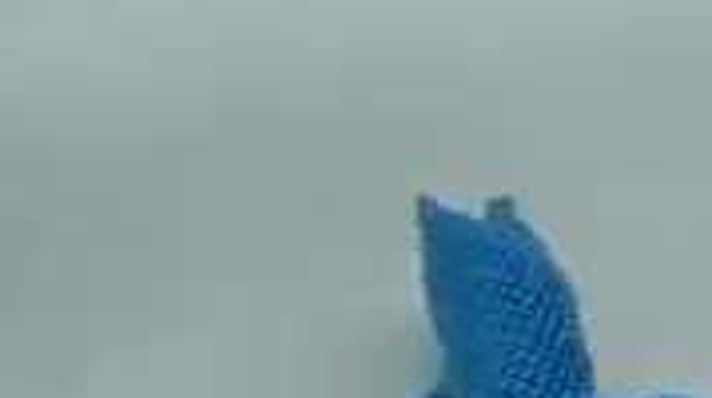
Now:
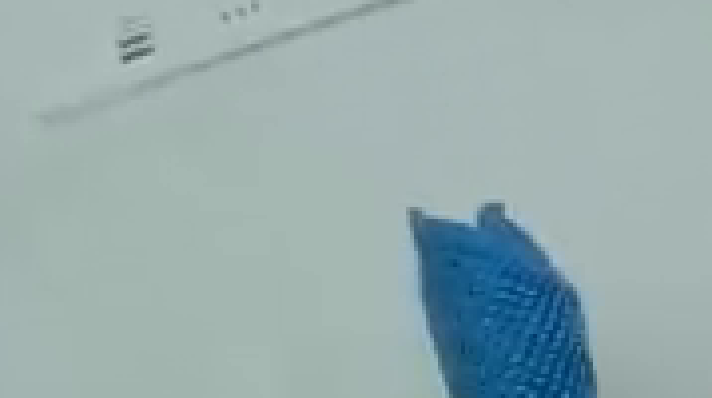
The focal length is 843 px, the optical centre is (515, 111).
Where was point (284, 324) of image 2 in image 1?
out of view
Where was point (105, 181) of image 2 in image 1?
out of view
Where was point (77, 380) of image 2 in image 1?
out of view
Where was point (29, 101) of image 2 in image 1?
out of view
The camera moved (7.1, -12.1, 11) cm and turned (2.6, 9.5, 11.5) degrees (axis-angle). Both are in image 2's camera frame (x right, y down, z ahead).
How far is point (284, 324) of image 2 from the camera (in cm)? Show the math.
Same point in image 1: out of view, so can't triangulate
Depth ≈ 19.1 cm
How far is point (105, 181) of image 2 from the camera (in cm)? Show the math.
Same point in image 1: out of view, so can't triangulate
Depth ≈ 23.3 cm
